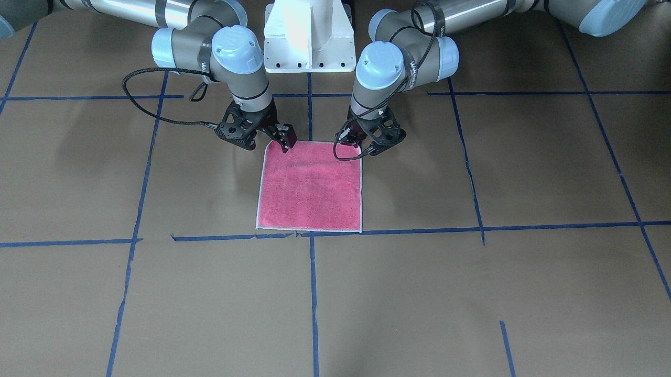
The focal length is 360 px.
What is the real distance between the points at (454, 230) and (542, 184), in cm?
27.8
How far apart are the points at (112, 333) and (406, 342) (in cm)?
59.3
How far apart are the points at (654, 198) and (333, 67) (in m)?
0.895
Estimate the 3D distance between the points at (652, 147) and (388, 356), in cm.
89.5
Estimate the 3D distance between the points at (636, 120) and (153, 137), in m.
1.304
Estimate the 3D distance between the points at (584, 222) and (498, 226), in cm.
21.7
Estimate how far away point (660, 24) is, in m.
1.186
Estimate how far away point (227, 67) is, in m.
0.612
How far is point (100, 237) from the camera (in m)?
0.809
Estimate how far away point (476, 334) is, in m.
0.756
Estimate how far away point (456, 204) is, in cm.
88.1
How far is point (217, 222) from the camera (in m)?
0.838
